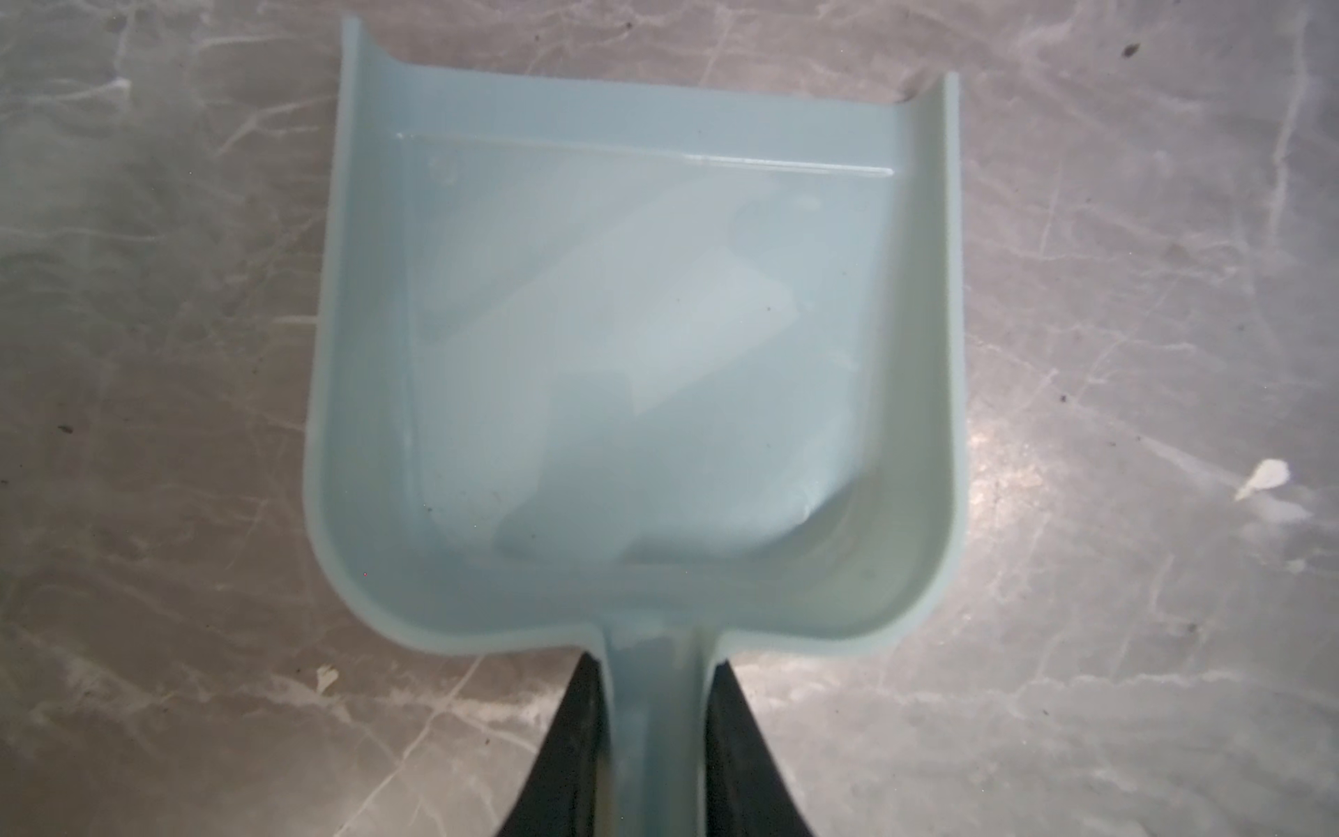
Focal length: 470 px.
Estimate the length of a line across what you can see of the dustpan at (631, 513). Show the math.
Real span ≈ 13.0 cm
Edge pixels: (609, 751), (671, 88)
Apparent span = √((671 − 609)² + (751 − 88)²) = 666 px
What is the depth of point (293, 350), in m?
0.122
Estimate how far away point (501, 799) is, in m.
0.130
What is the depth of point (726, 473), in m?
0.112
